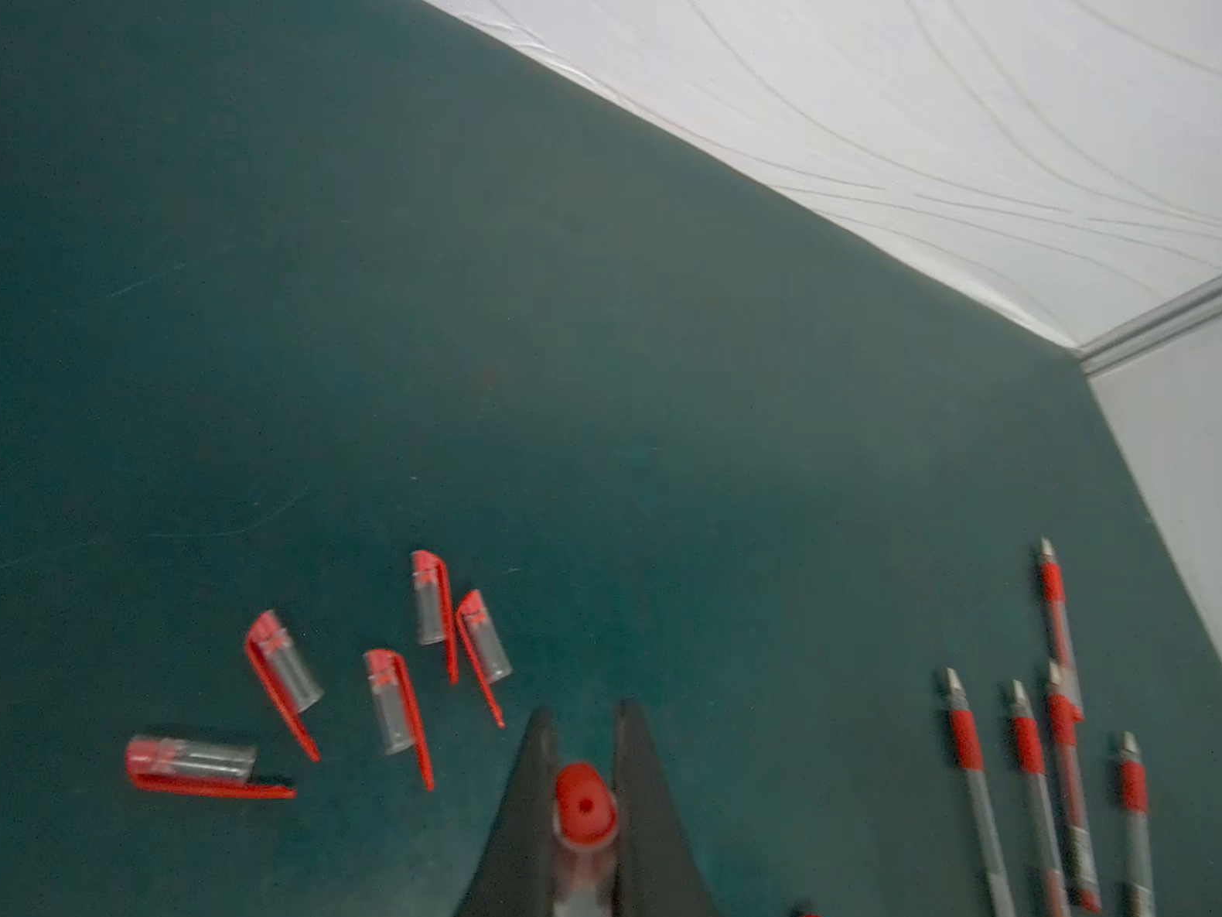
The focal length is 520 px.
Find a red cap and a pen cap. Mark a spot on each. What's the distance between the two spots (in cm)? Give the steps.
Red cap: pixel (585, 801), depth ≈ 7.6 cm
Pen cap: pixel (270, 636), depth ≈ 18.9 cm
Offset in the image plane ≈ 11.4 cm
Depth offset = 18.9 - 7.6 = 11.3 cm
Total distance = sqrt(offset in the image plane^2 + depth offset^2) = sqrt(11.4^2 + 11.3^2) = 16.1 cm
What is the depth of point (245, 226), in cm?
25.2
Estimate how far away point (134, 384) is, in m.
0.20
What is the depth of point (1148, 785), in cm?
36.0
